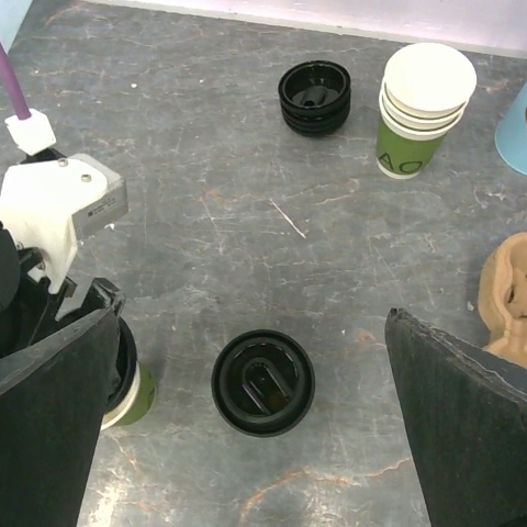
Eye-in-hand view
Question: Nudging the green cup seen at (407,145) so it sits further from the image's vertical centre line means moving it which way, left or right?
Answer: Right.

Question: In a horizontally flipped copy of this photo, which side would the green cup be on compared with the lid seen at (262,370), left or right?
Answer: Left.

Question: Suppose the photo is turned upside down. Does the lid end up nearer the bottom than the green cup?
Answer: No.

